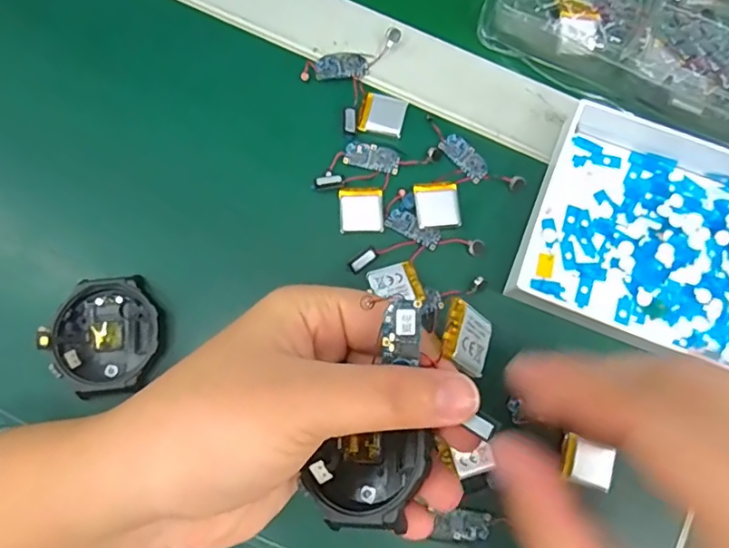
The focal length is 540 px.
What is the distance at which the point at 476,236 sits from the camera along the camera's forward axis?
267 millimetres

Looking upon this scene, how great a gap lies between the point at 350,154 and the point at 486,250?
83mm

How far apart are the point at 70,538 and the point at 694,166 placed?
0.305 meters

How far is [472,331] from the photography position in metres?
0.190

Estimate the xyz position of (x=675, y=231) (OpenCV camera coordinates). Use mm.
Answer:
(152, -21, 265)

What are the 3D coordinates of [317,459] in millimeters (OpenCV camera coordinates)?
(-16, 64, 187)

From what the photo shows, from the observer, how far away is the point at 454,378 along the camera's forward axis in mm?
167

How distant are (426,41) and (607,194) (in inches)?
4.88

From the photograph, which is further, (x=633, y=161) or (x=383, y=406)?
(x=633, y=161)

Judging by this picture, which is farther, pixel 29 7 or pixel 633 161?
pixel 29 7

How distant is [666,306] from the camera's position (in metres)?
0.261

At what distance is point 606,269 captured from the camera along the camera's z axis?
26.4 cm

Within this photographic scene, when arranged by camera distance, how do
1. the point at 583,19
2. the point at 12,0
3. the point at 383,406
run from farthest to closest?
the point at 12,0 > the point at 583,19 > the point at 383,406

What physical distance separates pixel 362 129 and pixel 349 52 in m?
0.046

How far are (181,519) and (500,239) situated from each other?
18.3 cm

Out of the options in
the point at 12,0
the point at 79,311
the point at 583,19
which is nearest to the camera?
the point at 79,311

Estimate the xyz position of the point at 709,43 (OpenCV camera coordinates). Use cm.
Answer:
(18.2, -12.2, 28.7)

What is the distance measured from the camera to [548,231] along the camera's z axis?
0.878 ft

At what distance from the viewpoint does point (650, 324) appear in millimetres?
259

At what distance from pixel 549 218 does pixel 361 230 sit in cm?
9.4

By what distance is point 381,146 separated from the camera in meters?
0.276

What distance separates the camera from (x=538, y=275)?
263 millimetres

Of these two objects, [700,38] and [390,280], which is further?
[700,38]
